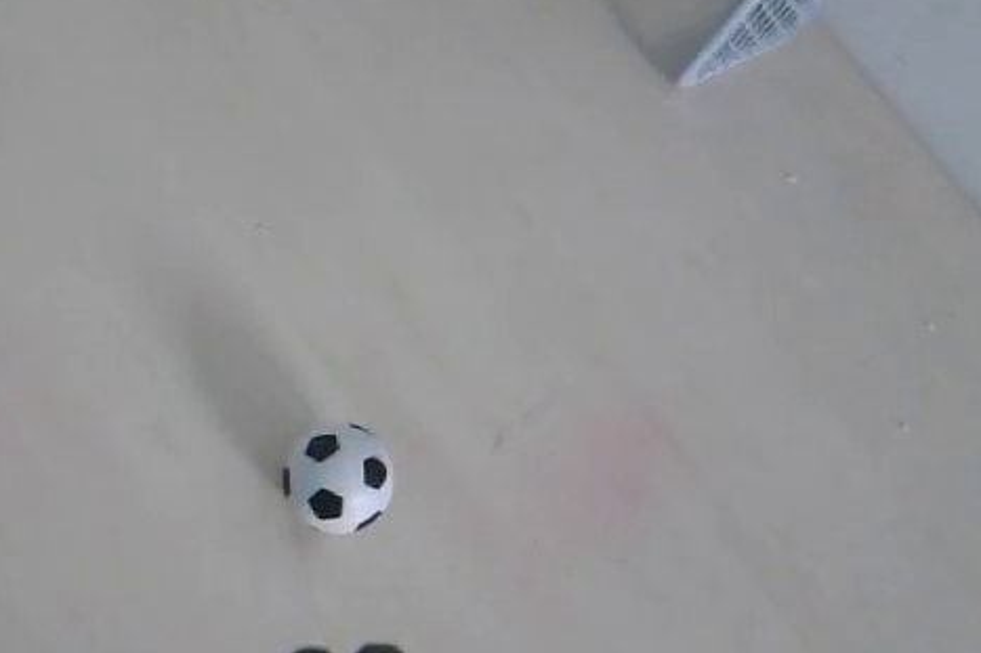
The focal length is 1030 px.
Wider than 56 mm? I mean the soccer ball at (339, 473). (yes/no)
No

Let me know the depth of the soccer ball at (339, 473). Use mm.
312 mm

